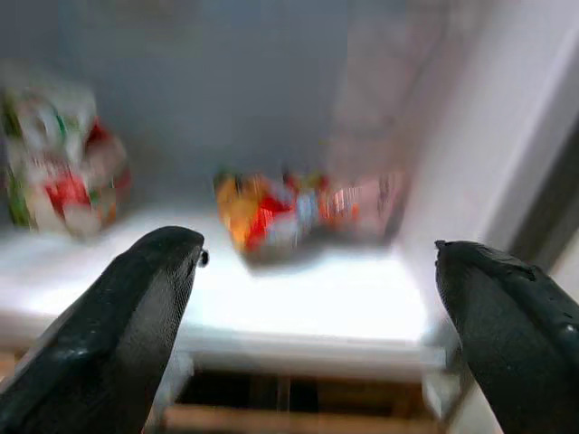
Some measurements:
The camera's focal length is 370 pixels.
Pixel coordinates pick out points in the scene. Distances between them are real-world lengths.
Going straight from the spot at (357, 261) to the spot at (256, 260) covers 7.5 cm.
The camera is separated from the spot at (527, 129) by 15.1 cm.
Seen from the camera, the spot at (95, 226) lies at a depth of 27.3 cm.
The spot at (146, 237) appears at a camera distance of 8.7 cm.
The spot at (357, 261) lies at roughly 27.1 cm from the camera.
